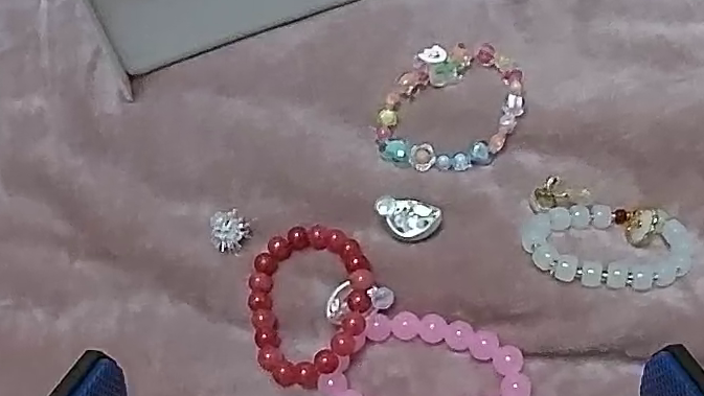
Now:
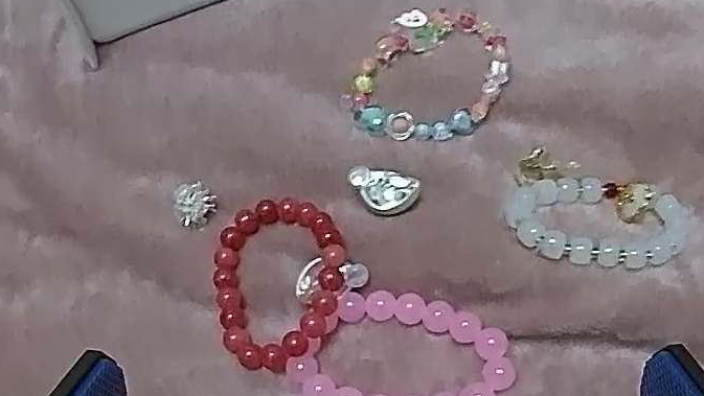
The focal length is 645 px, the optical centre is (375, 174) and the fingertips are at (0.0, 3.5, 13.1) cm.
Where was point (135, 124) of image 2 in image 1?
[173, 153]
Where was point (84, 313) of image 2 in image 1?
[127, 330]
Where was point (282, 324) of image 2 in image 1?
[313, 343]
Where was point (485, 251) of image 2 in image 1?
[505, 274]
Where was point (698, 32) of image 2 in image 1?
out of view
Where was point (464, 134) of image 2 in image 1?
[483, 164]
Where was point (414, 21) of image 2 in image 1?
[435, 57]
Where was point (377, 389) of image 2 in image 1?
out of view
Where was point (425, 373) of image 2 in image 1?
[448, 387]
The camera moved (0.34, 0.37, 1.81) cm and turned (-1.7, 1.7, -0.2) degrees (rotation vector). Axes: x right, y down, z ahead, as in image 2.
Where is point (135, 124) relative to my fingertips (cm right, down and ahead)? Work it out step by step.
Match in image 1: (173, 153)
Lens distortion: too large to triangulate
Depth by eye ≈ 30.4 cm
Right of the camera ≈ -12.0 cm
Down from the camera ≈ -2.5 cm
From the fingertips = (right, down, depth) - fingertips = (-12.0, -2.5, 30.4) - (0.0, 3.5, 13.1) = (-12.0, -6.0, 17.3) cm
Between the fingers? no
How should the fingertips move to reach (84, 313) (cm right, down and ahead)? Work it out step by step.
Match in image 1: (127, 330)
Lens distortion: too large to triangulate
Depth by eye ≈ 24.9 cm
Right of the camera ≈ -12.4 cm
Down from the camera ≈ 5.9 cm
From the fingertips = (right, down, depth) - fingertips = (-12.4, 5.9, 24.9) - (0.0, 3.5, 13.1) = (-12.4, 2.4, 11.8) cm
Between the fingers? no
